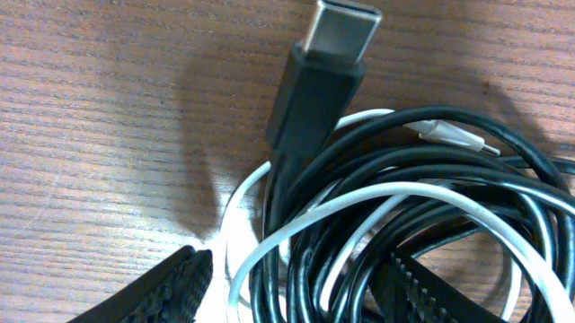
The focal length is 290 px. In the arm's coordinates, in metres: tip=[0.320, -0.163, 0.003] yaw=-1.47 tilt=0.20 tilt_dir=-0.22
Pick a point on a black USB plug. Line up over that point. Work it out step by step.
Black USB plug: pixel (324, 72)
Spot straight below the gripper: (286, 261)
Offset right in the picture ~ 0.008 m
Offset up in the picture ~ 0.059 m
Picture right, in the arm's axes = (cos(yaw), sin(yaw)) = (cos(-1.47), sin(-1.47)) = (0.101, -0.995)
Picture up, in the arm's axes = (-sin(yaw), cos(yaw)) = (0.995, 0.101)
Move = offset right * picture right + offset up * picture up = 0.008 * (0.101, -0.995) + 0.059 * (0.995, 0.101) = (0.060, -0.002) m
Goal = tip + move = (0.320, -0.163) + (0.060, -0.002) = (0.380, -0.165) m
Distance to move = sqrt(0.060**2 + (-0.002)**2) = 0.060 m
Already lined up (within 0.02 m)? 0.060 >= 0.02, so no
